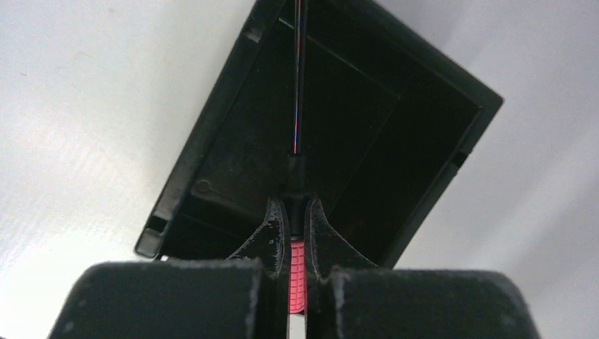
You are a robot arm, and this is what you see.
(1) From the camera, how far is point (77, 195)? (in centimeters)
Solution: 19.2
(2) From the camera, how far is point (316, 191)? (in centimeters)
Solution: 22.1
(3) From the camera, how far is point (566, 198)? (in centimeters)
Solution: 27.3
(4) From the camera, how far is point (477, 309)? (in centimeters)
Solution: 3.1
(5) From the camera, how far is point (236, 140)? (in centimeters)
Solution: 20.0
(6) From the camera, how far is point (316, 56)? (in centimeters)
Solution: 19.2
